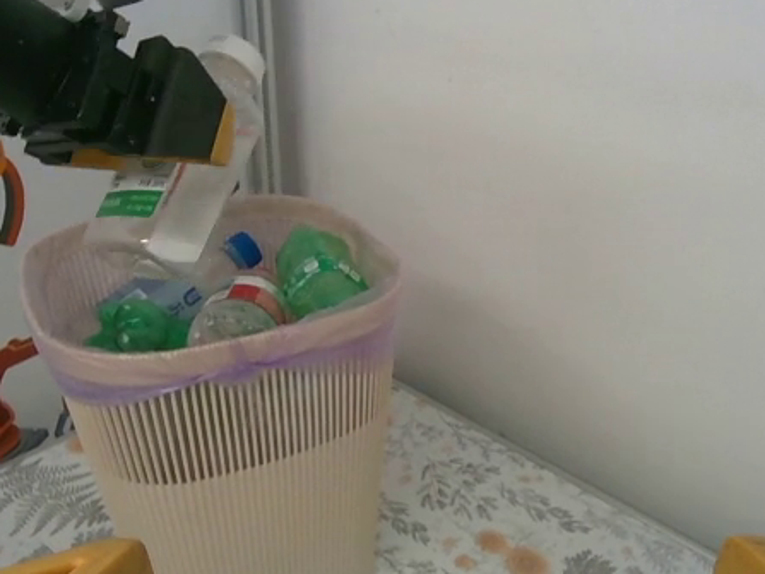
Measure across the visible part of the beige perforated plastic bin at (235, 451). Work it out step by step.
Real size ≈ 21.2 cm
Edges: (93, 465), (391, 338)
Size in pixels = √((391 - 93)² + (465 - 338)²) = 324 px
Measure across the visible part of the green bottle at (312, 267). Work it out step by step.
Real size ≈ 6.3 cm
Edges: (280, 285), (349, 249)
Size in pixels = √((349 - 280)² + (285 - 249)²) = 78 px
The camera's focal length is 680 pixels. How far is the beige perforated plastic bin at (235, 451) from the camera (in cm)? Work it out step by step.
Distance = focal length × real size / size in pixels = 680 × 21.2 / 324 = 44.5 cm
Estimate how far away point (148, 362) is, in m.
0.375
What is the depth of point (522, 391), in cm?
81.8
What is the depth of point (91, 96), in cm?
31.8
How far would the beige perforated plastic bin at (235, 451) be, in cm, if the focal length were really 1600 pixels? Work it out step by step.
Distance = focal length × real size / size in pixels = 1600 × 21.2 / 324 = 104.7 cm
